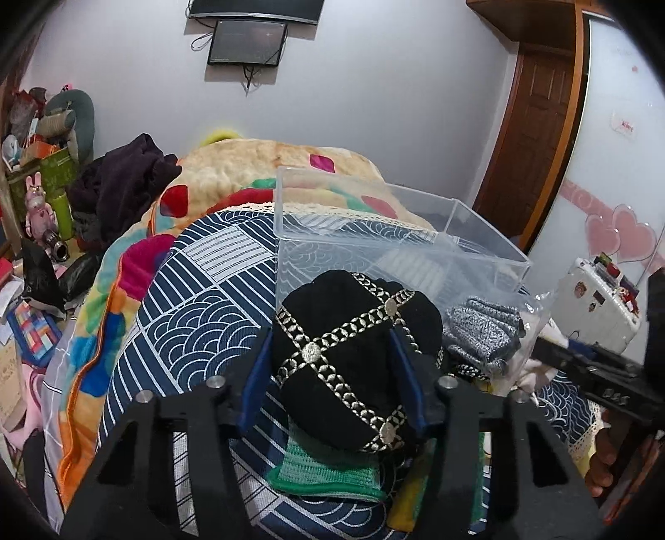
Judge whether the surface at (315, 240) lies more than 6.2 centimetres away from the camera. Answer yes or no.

Yes

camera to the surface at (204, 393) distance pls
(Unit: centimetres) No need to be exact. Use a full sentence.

The distance between the lens and the surface at (204, 393) is 7 centimetres.

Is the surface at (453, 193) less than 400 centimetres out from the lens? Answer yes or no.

Yes

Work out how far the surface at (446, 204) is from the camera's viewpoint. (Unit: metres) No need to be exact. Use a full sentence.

The surface at (446, 204) sits 0.33 metres from the camera.

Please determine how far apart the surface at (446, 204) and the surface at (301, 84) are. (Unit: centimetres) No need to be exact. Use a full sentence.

The actual distance between the surface at (446, 204) and the surface at (301, 84) is close to 135 centimetres.

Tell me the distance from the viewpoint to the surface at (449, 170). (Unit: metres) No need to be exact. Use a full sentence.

Along the camera's viewing axis, the surface at (449, 170) is 1.90 metres out.

